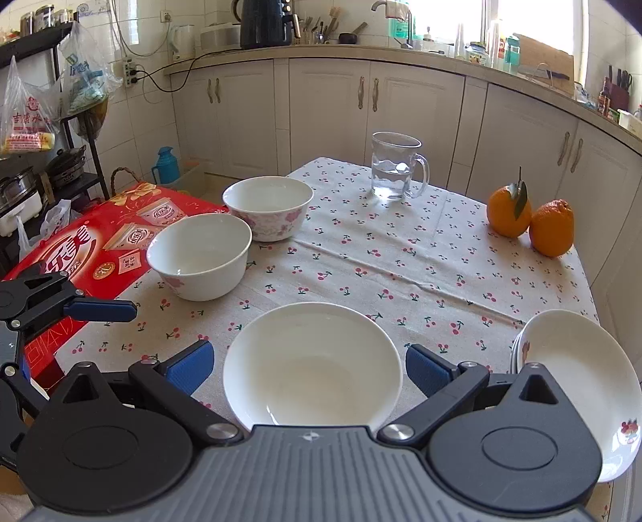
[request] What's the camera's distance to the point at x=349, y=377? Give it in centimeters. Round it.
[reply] The depth is 20cm.
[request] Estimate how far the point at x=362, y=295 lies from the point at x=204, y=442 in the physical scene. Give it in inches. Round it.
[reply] My estimate is 10in.
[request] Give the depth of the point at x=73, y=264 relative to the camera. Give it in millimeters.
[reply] Approximately 382mm.
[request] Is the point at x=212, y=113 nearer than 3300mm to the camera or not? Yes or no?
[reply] Yes
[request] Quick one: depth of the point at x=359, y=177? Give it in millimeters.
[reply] It's 531mm away.
